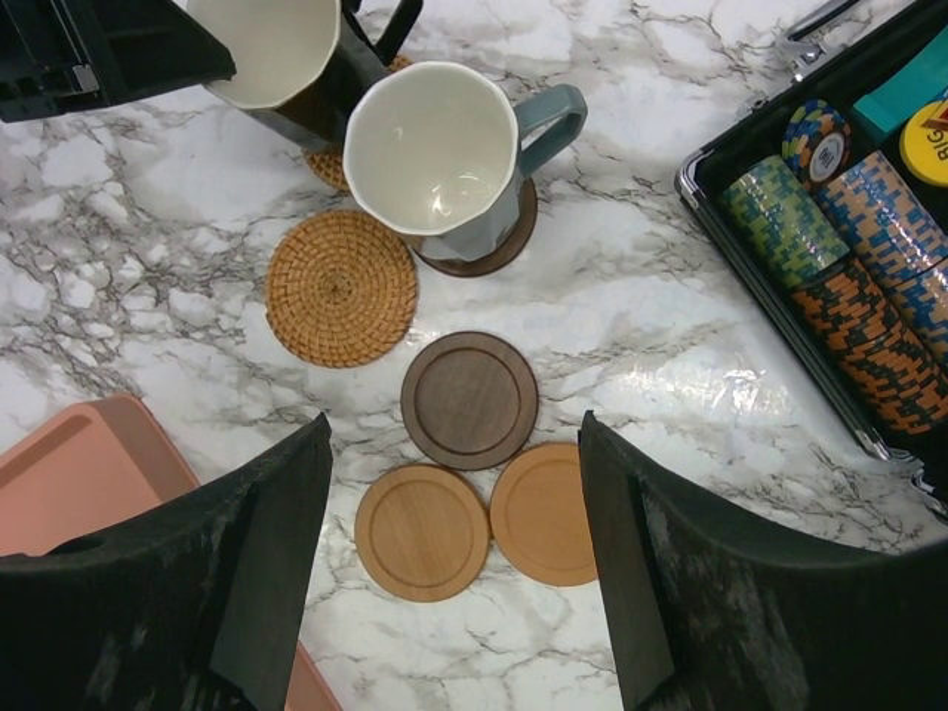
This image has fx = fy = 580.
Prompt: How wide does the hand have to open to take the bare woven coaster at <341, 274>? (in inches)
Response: 4.2

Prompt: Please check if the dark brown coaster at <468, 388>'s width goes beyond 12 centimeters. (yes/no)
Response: no

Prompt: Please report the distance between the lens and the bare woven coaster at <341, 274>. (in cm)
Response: 39.2

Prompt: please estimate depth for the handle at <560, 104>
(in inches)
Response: 10.8

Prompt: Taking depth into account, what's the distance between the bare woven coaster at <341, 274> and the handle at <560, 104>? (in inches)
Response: 7.4

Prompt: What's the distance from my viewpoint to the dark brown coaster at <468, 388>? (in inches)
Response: 14.8

